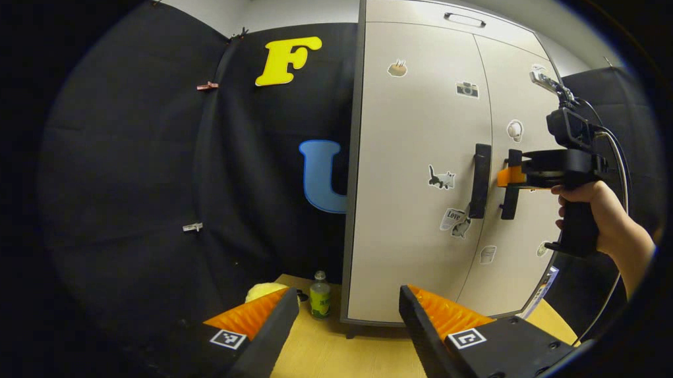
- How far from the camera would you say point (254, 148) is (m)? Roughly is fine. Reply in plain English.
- The depth of point (254, 148) is 0.79 metres.
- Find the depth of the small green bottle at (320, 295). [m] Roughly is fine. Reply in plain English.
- Seen from the camera, the small green bottle at (320, 295) lies at a depth of 0.56 metres.
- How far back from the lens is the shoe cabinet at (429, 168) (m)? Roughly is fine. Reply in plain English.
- The shoe cabinet at (429, 168) lies at roughly 0.35 metres from the camera.
